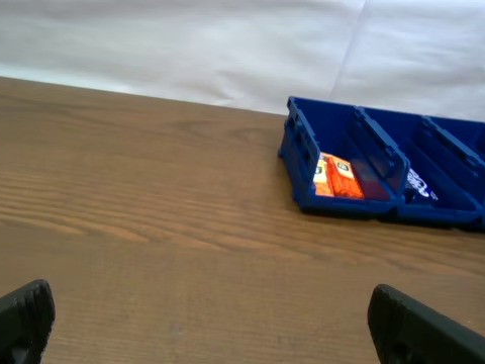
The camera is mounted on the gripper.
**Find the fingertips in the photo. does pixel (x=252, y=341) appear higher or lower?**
Lower

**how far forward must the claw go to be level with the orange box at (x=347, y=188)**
~28.3 cm

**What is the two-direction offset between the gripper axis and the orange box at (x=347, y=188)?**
Right: 15.1 cm; down: 10.5 cm

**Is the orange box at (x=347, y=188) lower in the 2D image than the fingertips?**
No

